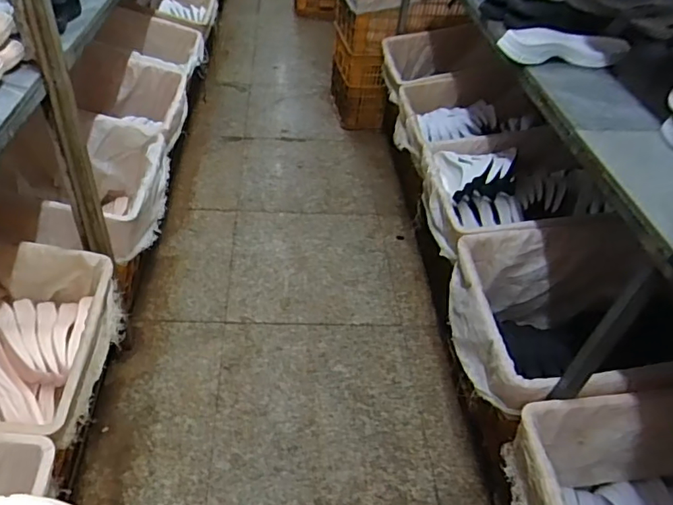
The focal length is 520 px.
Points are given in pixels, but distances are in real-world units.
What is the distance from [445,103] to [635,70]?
0.835 m

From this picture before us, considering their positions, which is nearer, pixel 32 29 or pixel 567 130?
pixel 32 29

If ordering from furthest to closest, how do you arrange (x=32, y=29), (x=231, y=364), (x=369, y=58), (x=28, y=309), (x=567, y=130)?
(x=369, y=58) > (x=231, y=364) > (x=28, y=309) > (x=567, y=130) > (x=32, y=29)

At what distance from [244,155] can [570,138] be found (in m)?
1.799

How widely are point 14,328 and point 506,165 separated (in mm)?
1385

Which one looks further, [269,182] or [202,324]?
[269,182]

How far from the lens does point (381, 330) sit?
1.850m

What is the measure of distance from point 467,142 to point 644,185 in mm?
876

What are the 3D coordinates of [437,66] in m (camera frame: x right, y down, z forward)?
(0.512, -0.951, 2.735)

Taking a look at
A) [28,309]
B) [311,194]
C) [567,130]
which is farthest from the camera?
[311,194]

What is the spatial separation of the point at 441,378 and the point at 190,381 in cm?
79.7

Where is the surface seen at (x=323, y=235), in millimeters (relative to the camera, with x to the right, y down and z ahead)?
(-58, -70, 2202)

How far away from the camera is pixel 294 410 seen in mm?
1560

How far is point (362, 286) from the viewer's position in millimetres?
1993

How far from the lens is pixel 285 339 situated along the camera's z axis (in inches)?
69.35

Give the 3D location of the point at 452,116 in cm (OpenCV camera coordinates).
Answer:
(45.8, -54.1, 212.9)

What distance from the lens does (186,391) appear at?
156.5 cm

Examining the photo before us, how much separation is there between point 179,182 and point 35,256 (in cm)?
117.8

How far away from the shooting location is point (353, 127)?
2872 mm

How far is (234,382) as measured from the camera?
63.56 inches

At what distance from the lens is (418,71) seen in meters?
2.677

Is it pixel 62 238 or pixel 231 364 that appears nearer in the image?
pixel 62 238

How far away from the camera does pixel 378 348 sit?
1.788 metres
